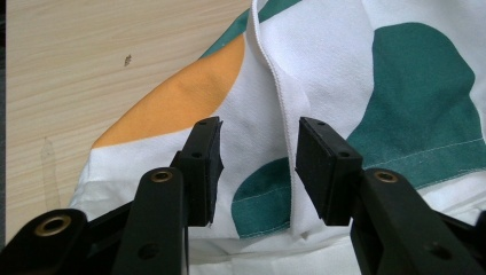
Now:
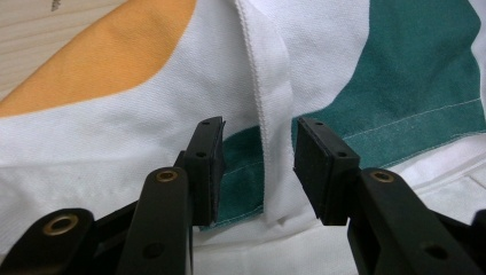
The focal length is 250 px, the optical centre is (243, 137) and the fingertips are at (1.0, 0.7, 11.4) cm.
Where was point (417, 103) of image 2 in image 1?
[423, 142]
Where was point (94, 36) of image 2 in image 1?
[167, 89]
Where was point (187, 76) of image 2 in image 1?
[232, 118]
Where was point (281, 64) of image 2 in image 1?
[304, 112]
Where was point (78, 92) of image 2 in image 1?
[154, 129]
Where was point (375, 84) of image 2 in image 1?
[382, 125]
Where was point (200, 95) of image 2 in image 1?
[242, 133]
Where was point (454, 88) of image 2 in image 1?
[457, 129]
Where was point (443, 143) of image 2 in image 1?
[450, 177]
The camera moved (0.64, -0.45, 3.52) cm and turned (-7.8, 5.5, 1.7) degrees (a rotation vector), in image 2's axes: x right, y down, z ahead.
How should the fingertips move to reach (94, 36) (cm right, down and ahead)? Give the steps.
In image 1: (167, 89)
Lens distortion: small
With the camera's turn undone = (167, 89) rotated by (7.8, -5.5, -1.7) degrees = (134, 53)
Parallax in x = 134 - 94 = 40 px
Pixels from centre = 134 - 243 = -109 px
Depth = (focal length * move right - pixels from centre * move ahead) / parallax = (250 * 0.64 - (-109) * 3.52) / 40 = (160 - (-383.68)) / 40 = 543.68 / 40 = 13.6 cm
Right of the camera = (x - centre x) * depth / focal length = (94 - 243) * 13.6 / 250 = -8.1 cm
Down from the camera = (y - centre y) * depth / focal length = (36 - 137) * 13.6 / 250 = -5.5 cm
From the fingertips = (right, down, depth) - fingertips = (-8.1, -5.5, 13.6) - (1.0, 0.7, 11.4) = (-9.1, -6.2, 2.2) cm
Between the fingers? no
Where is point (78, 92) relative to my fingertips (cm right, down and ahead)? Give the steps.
In image 1: (154, 129)
Lens distortion: small
With the camera's turn undone = (154, 129) rotated by (7.8, -5.5, -1.7) degrees = (124, 97)
Parallax in x = 124 - 78 = 46 px
Pixels from centre = 124 - 243 = -119 px
Depth = (focal length * move right - pixels from centre * move ahead) / parallax = (250 * 0.64 - (-119) * 3.52) / 46 = (160 - (-418.88)) / 46 = 578.88 / 46 = 12.6 cm
Right of the camera = (x - centre x) * depth / focal length = (78 - 243) * 12.6 / 250 = -8.3 cm
Down from the camera = (y - centre y) * depth / focal length = (92 - 137) * 12.6 / 250 = -2.3 cm
From the fingertips = (right, down, depth) - fingertips = (-8.3, -2.3, 12.6) - (1.0, 0.7, 11.4) = (-9.3, -3.0, 1.2) cm
Between the fingers? no
